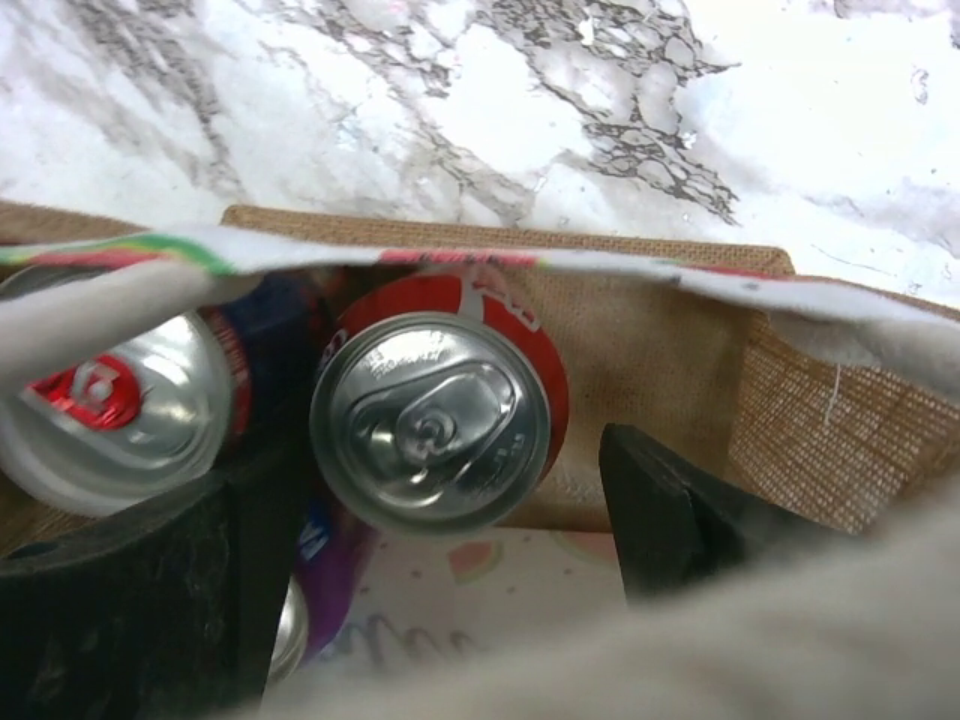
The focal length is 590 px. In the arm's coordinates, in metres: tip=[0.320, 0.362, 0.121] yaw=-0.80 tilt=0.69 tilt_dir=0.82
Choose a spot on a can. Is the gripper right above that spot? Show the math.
Can: at (441, 404)
Going straight down, the gripper lands at: (455, 435)
Error right in the image ~ -0.002 m
Error up in the image ~ 0.012 m
Image right, in the arm's axes = (cos(yaw), sin(yaw)) = (cos(-0.80), sin(-0.80)) = (0.697, -0.717)
Image up, in the arm's axes = (-sin(yaw), cos(yaw)) = (0.717, 0.697)
Move = error right * image right + error up * image up = -0.002 * (0.697, -0.717) + 0.012 * (0.717, 0.697) = (0.007, 0.010) m
New position = tip + move = (0.320, 0.362) + (0.007, 0.010) = (0.327, 0.372) m
Distance to move = sqrt(0.007**2 + 0.010**2) = 0.012 m
Lined up (within 0.02 m)? 0.012 < 0.02, so yes
